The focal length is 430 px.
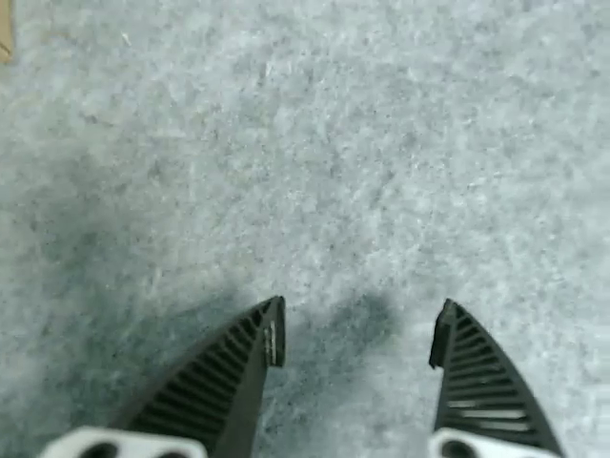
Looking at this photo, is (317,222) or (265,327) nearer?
(265,327)

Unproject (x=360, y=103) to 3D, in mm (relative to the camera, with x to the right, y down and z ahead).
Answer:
(17, -49, 169)

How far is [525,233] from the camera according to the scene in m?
0.150

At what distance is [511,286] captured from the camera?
14.6 centimetres

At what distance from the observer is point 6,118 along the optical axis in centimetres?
18.3

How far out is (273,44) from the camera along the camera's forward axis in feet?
0.592

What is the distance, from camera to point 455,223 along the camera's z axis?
153mm

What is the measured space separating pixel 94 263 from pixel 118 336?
1.15 inches

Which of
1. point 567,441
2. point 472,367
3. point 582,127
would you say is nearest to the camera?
point 472,367

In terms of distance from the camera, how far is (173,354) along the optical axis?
15.0 cm

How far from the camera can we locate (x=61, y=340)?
155 mm

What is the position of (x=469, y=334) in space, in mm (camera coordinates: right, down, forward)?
(38, 26, 108)

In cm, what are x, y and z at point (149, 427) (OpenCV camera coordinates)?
(-3.0, 3.6, 7.8)

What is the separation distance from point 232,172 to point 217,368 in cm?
8.9

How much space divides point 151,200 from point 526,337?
0.143 meters

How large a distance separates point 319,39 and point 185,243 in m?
0.099

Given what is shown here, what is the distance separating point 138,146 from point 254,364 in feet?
0.364

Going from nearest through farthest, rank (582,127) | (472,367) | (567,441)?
(472,367), (567,441), (582,127)

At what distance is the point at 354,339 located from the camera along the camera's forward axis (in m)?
0.146

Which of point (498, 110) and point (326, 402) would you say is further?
point (498, 110)

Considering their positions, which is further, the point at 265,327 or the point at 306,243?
the point at 306,243

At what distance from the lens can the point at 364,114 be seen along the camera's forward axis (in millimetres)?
168

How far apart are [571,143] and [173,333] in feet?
0.518
